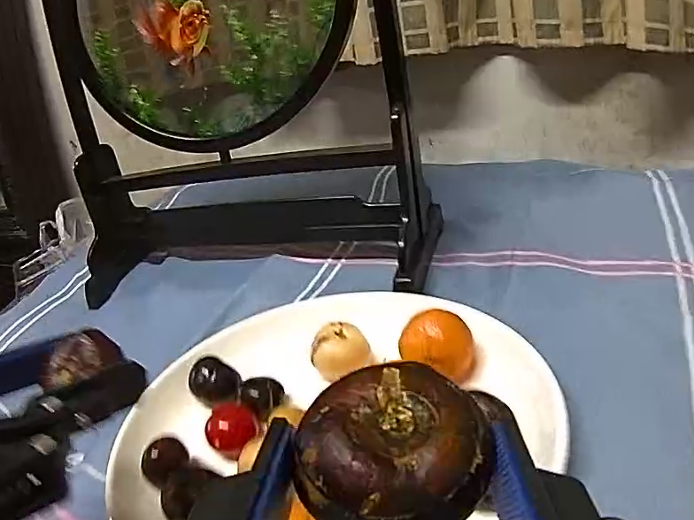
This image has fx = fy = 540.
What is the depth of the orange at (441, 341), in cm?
32.0
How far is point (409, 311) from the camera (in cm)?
36.9
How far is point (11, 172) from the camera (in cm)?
125.1
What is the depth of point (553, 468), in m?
0.23
